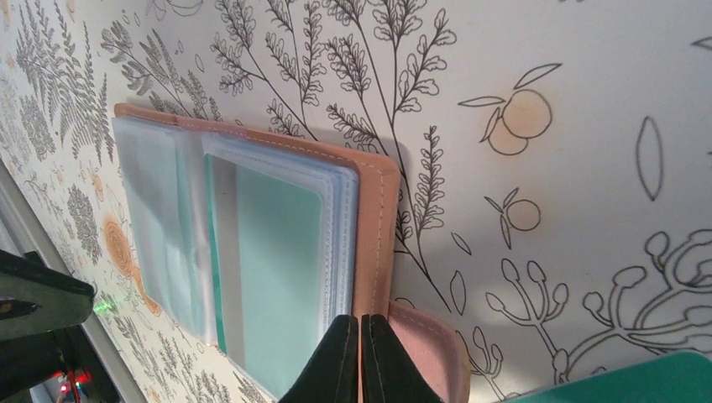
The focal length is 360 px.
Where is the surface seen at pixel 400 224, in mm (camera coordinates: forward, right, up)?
(94, 11, -5)

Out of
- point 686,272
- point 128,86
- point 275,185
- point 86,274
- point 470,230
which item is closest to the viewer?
point 686,272

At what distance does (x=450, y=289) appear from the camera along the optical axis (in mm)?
90

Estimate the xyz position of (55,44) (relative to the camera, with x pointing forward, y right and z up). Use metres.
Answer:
(0.211, -0.179, 0.095)

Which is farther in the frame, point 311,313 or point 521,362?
point 311,313

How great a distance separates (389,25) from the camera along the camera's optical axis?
8.3cm

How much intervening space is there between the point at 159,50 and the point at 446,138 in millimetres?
127

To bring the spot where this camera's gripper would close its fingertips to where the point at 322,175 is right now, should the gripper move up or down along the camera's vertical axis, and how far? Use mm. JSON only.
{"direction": "up", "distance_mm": 41}

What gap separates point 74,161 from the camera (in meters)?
0.245

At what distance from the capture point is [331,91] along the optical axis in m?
0.097

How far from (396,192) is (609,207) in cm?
4.5

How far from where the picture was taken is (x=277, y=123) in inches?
4.47

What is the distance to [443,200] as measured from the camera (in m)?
0.085

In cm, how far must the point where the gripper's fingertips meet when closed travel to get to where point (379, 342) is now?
2.2

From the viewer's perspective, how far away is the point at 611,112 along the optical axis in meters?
0.062

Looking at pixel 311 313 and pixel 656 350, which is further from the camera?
pixel 311 313

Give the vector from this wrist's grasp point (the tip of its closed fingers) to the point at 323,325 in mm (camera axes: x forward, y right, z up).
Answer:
(15, -12, -3)

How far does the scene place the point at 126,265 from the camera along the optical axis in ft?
0.762

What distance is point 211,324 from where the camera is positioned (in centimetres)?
15.8

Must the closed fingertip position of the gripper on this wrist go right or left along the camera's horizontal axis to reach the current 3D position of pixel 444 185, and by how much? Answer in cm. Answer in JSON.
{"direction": "right", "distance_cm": 1.8}

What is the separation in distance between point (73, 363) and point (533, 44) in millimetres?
456

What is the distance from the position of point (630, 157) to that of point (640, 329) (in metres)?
0.033

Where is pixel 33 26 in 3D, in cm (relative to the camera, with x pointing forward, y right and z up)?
(22.7, -20.6, 11.3)

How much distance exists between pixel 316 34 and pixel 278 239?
0.198 feet

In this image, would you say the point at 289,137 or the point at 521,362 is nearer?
the point at 521,362

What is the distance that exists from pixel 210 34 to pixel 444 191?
98mm

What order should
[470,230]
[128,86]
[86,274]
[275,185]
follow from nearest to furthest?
1. [470,230]
2. [275,185]
3. [128,86]
4. [86,274]
